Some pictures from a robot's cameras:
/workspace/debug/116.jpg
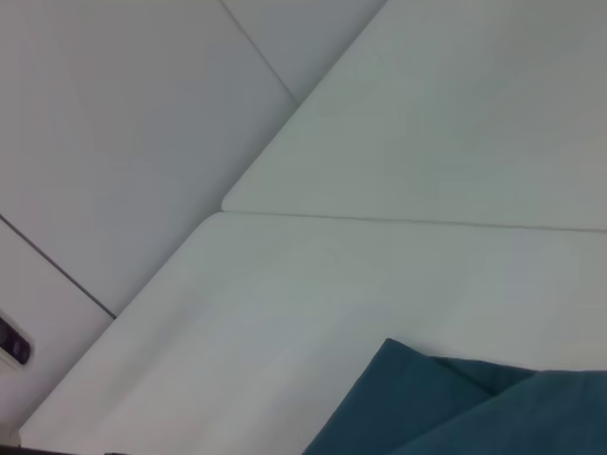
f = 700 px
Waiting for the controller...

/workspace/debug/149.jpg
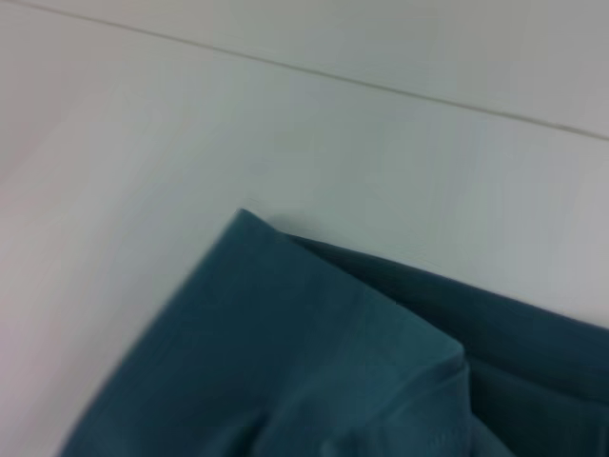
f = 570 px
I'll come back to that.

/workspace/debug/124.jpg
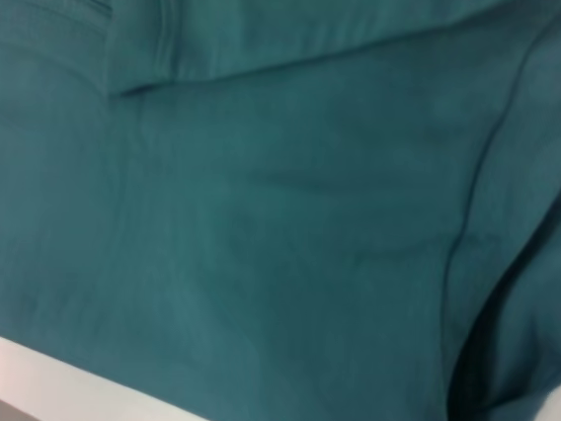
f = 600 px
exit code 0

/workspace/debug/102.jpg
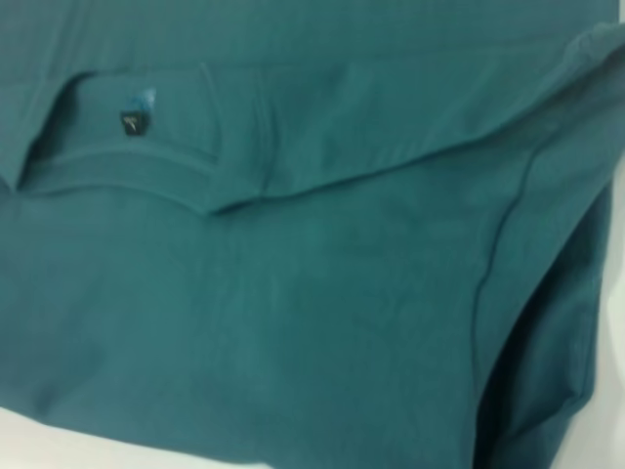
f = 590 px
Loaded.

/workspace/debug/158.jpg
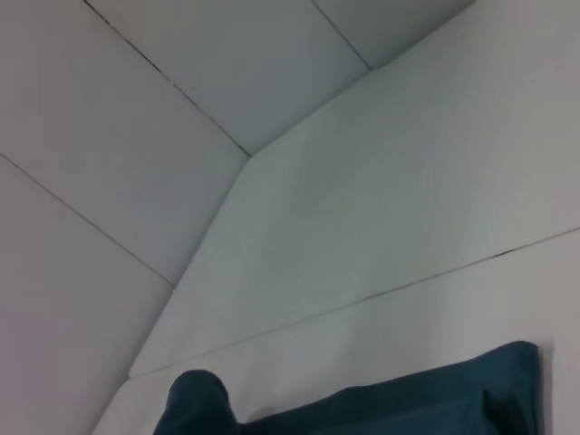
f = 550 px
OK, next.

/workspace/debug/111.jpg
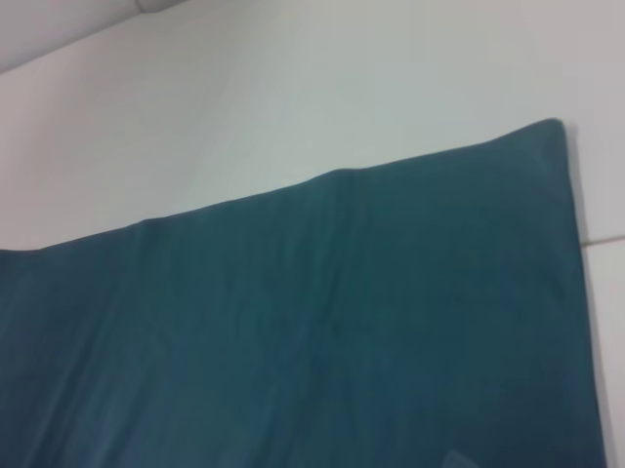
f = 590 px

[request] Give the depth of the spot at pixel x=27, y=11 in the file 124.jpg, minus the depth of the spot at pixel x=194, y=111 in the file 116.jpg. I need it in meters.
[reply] -0.603 m
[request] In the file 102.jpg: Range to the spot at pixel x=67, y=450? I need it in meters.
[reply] about 0.299 m
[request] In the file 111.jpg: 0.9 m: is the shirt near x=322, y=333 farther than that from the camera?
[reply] no
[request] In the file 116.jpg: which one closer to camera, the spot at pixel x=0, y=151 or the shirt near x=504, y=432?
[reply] the shirt near x=504, y=432
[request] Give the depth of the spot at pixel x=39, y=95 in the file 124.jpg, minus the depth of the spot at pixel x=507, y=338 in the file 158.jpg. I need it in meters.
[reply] -0.106 m
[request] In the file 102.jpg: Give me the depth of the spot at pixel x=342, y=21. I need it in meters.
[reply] about 0.327 m
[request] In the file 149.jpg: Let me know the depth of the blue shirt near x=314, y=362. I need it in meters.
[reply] about 0.303 m
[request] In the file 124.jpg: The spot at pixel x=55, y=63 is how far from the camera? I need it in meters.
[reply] about 0.269 m
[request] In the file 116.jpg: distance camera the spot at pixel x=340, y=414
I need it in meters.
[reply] about 0.482 m
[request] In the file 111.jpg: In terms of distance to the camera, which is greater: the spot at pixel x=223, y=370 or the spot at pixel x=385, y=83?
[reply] the spot at pixel x=385, y=83
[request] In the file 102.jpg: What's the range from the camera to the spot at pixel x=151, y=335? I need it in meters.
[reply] about 0.301 m
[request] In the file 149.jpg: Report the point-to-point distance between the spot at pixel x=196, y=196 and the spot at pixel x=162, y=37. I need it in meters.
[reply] about 0.183 m
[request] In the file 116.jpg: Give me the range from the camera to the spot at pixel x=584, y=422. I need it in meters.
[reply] about 0.364 m
